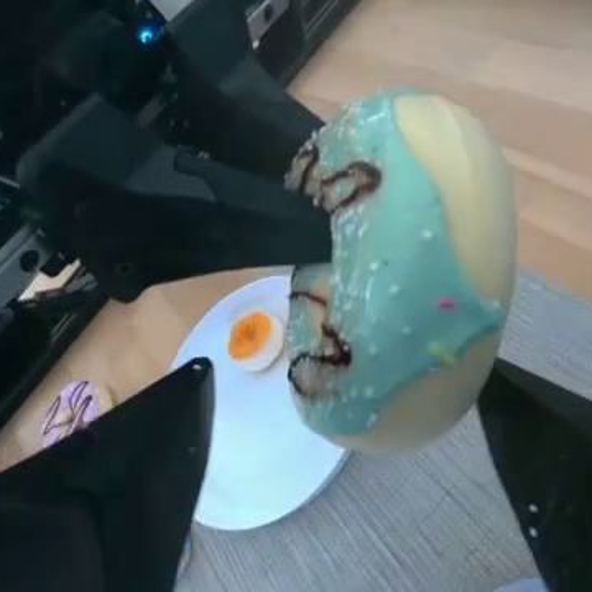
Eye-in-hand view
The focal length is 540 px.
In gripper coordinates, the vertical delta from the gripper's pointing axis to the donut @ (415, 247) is 3 cm up.
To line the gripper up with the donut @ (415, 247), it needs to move 1 cm right.
